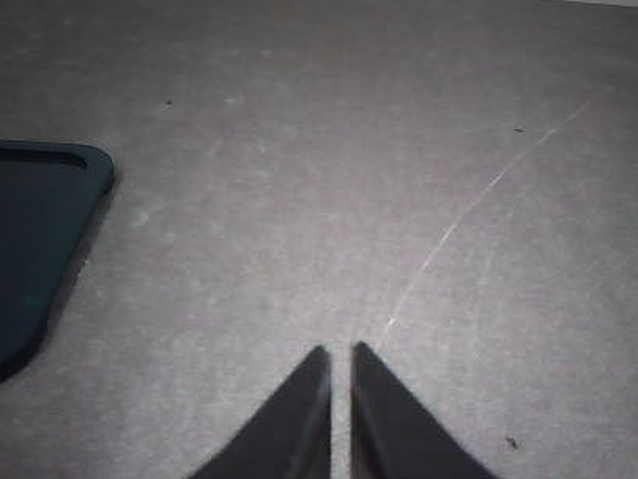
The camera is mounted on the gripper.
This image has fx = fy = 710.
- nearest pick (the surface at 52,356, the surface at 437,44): The surface at 52,356
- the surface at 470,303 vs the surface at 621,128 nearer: The surface at 470,303
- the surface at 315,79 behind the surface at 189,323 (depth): 200 millimeters
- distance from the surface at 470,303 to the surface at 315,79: 236 millimeters
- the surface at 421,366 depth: 285 millimeters
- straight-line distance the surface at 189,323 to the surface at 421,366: 95 millimeters
